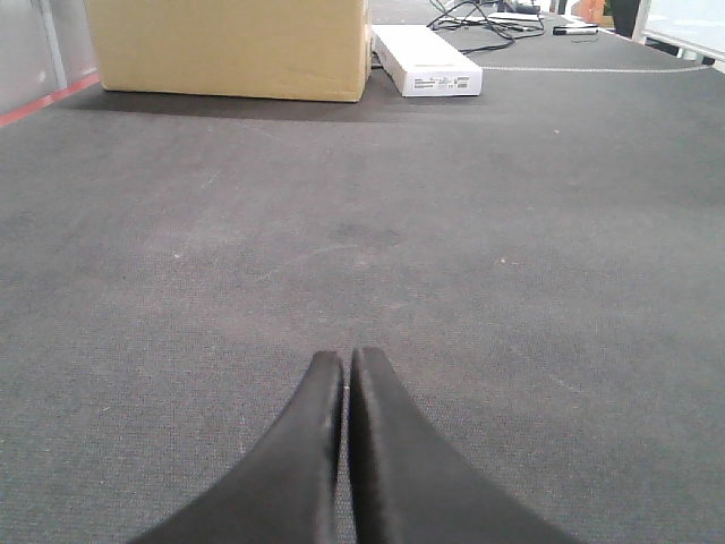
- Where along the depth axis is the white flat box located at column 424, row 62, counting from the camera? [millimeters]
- Roughly 1044 millimeters.
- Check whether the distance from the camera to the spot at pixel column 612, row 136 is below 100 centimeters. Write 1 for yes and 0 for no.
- 1
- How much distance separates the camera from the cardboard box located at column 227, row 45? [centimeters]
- The cardboard box located at column 227, row 45 sits about 93.5 centimeters away.
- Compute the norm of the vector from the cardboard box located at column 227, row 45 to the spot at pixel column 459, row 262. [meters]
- roughly 0.644 meters
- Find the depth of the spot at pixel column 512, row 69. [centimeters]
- Close to 122.3 centimeters.
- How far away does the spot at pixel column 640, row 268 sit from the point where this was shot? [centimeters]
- The depth is 47.6 centimeters.
